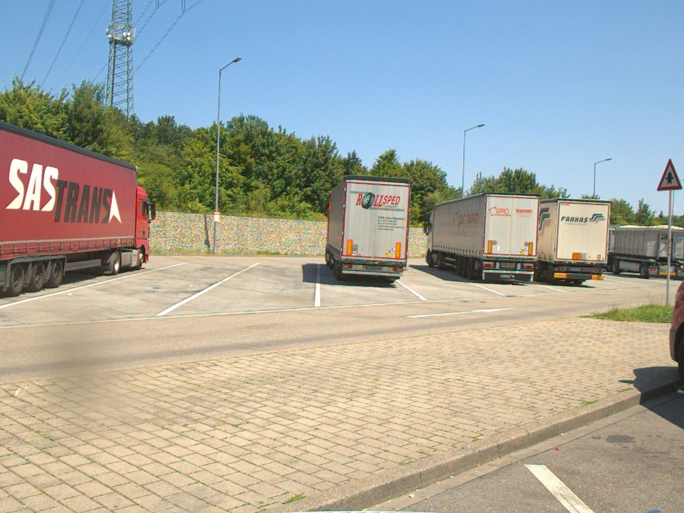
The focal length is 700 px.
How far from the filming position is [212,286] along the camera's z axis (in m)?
23.3

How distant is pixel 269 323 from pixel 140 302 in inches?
199

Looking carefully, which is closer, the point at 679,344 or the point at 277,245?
the point at 679,344

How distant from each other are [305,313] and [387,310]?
233cm

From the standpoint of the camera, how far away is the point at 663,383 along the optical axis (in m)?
8.05

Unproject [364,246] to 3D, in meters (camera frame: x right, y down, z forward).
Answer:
(0.89, -0.34, 26.93)

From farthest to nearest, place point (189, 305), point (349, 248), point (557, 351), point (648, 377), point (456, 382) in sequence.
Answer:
point (349, 248)
point (189, 305)
point (557, 351)
point (648, 377)
point (456, 382)

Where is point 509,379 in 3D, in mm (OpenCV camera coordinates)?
(1901, 1326, 7979)

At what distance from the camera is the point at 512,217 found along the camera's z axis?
32.2 metres

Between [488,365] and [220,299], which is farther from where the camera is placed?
[220,299]

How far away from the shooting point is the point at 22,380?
24.7 feet

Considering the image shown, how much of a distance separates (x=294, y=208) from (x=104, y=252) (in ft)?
109

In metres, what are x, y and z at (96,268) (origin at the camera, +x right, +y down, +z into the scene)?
(-8.86, 0.41, 25.20)

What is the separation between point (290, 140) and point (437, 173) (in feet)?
67.6

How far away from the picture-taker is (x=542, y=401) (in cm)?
691

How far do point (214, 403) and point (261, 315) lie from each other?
9949mm

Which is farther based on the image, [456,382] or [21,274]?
[21,274]

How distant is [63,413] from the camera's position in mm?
5761

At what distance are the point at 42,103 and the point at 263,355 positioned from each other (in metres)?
38.9

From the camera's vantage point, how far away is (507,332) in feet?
40.2

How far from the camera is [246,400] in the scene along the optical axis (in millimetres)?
6482

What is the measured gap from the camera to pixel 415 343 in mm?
10497

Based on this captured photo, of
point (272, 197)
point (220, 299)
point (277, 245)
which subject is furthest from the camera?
point (272, 197)
